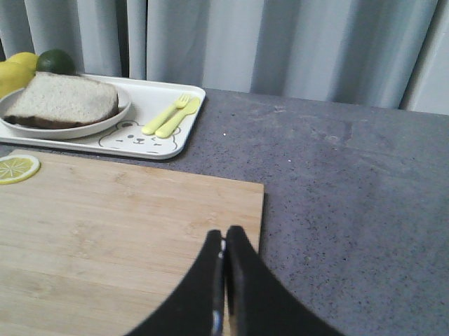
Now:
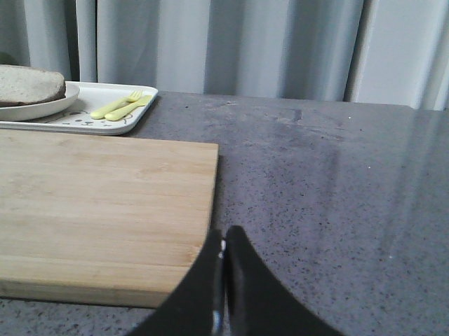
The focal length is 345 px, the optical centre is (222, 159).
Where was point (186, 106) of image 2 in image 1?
[233, 114]
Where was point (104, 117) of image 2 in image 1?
[154, 133]
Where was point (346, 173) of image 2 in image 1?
[393, 227]
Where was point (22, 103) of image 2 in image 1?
[80, 124]
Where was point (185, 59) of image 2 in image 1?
[234, 55]
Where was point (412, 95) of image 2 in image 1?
out of view
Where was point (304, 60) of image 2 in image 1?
[361, 61]
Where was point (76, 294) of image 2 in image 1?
out of view
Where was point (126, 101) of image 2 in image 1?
[175, 108]
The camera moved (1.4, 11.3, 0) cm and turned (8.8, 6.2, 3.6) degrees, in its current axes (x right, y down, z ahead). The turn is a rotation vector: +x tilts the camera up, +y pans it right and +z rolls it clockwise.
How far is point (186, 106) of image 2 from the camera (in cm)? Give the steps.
Same point in image 1: (233, 114)
Lens distortion: small
Corrected for the turn = (233, 114) rotated by (-8.8, -6.2, -3.6) degrees = (194, 168)
Shift in y = 168 - 106 = 62 px
Pixels from centre = 168 - 159 = 9 px
Depth = (focal length × move down - pixels from centre × move ahead) / shift = (345 × 11.3 - 9 × 0) / 62 = (3898.5 - 0) / 62 = 3898.5 / 62 = 62.9 cm
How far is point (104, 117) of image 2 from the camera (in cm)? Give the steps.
Same point in image 1: (154, 133)
Lens distortion: small
Corrected for the turn = (154, 133) rotated by (-8.8, -6.2, -3.6) degrees = (114, 192)
Shift in y = 192 - 117 = 75 px
Pixels from centre = 192 - 159 = 33 px
Depth = (focal length × move down - pixels from centre × move ahead) / shift = (345 × 11.3 - 33 × 0) / 75 = (3898.5 - 0) / 75 = 3898.5 / 75 = 52.0 cm
